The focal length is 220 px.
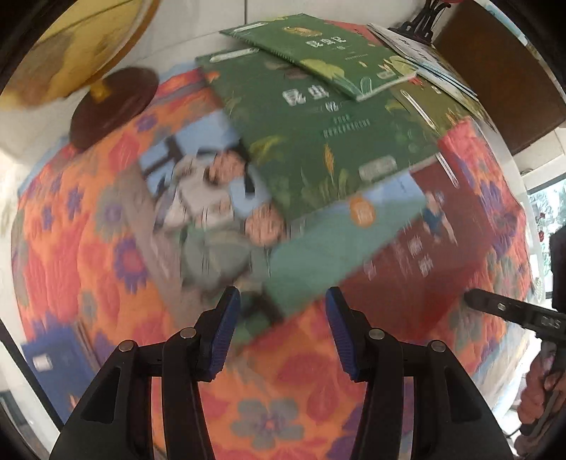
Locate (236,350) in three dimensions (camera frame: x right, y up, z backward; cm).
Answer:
(-3.1, -8.0, -13.6)

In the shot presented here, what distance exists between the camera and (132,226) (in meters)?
0.139

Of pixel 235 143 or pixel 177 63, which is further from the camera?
pixel 177 63

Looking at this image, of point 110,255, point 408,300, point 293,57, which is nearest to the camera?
point 110,255

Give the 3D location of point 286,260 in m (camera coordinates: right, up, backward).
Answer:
(0.003, -0.016, -0.146)

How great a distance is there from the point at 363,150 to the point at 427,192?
8.0 cm

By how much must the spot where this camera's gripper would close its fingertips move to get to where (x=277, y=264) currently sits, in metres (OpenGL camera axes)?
(-0.002, 0.016, -0.014)

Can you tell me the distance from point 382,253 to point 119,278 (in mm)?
207

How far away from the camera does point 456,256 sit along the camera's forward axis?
0.168 m

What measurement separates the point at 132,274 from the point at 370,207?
0.191 m

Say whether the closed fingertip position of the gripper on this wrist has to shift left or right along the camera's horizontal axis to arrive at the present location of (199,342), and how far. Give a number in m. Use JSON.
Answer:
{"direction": "left", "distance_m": 0.030}

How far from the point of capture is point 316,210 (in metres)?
0.149

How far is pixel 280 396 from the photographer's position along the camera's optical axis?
0.133m

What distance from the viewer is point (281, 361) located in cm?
13.9

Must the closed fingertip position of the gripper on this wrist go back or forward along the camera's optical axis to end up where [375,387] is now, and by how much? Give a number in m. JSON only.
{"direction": "back", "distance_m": 0.082}

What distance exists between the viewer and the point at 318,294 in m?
0.145

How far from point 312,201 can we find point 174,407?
5.50 inches

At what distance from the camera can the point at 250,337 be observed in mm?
134

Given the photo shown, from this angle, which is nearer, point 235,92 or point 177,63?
point 235,92

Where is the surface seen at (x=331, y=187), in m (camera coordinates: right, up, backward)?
(0.037, 0.036, -0.154)

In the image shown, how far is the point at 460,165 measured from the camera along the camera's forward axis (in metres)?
0.197

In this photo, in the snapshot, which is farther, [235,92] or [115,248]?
[235,92]

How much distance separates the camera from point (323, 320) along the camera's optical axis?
0.149m

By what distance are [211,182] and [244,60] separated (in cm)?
16.4

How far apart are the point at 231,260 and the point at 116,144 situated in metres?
0.169

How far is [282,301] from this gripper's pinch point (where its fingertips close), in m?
0.014

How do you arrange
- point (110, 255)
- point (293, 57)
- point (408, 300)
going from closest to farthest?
1. point (110, 255)
2. point (408, 300)
3. point (293, 57)
